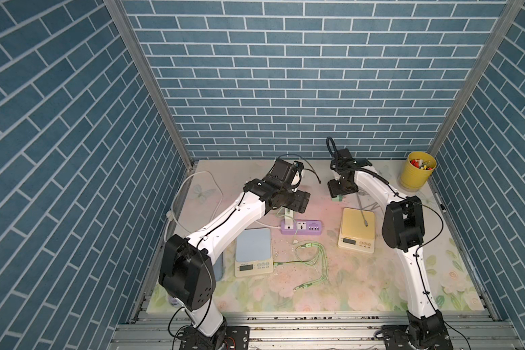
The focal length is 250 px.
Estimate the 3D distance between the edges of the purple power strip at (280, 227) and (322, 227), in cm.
16.5
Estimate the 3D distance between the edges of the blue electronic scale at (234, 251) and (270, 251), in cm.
13.0
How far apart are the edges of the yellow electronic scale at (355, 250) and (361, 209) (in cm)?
17.3
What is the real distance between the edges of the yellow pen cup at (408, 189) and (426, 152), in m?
0.174
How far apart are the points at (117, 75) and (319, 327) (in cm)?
101.7
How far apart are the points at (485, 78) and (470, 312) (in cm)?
81.4
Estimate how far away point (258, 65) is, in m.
0.908
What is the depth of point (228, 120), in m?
1.087
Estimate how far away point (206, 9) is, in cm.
77.0
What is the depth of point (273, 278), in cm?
87.7
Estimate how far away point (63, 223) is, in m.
0.595
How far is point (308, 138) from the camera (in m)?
1.160
